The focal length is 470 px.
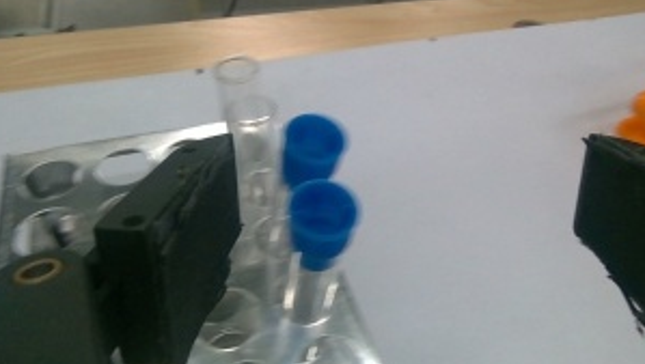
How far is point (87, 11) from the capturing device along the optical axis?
1.643 m

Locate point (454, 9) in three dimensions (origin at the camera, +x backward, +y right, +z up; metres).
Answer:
(-0.491, 0.144, 0.189)

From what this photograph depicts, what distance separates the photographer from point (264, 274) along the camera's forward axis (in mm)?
154

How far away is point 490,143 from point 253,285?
22.4 centimetres

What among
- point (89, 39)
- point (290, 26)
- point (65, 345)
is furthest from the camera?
point (290, 26)

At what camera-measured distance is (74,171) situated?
17.6 cm

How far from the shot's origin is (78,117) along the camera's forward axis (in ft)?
0.978

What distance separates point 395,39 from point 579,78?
0.548 ft

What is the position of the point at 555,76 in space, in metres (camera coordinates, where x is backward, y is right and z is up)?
(-0.381, 0.200, 0.090)

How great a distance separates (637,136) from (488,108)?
0.102m

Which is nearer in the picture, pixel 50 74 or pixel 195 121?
pixel 195 121

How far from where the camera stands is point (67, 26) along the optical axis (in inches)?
61.78

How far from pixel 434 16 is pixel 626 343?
0.360 meters

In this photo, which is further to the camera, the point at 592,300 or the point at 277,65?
the point at 277,65

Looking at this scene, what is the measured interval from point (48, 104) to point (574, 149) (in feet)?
1.158

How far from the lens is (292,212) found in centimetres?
10.7

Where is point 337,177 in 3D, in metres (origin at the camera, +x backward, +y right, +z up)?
(-0.283, 0.010, 0.003)

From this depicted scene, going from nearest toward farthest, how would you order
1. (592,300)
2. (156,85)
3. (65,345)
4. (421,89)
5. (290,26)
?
1. (65,345)
2. (592,300)
3. (156,85)
4. (421,89)
5. (290,26)

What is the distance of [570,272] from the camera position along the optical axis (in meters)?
0.251

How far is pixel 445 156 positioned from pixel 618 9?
40.8cm

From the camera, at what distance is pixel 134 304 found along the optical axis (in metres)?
0.070

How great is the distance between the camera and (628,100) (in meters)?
0.366

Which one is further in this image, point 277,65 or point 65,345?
point 277,65
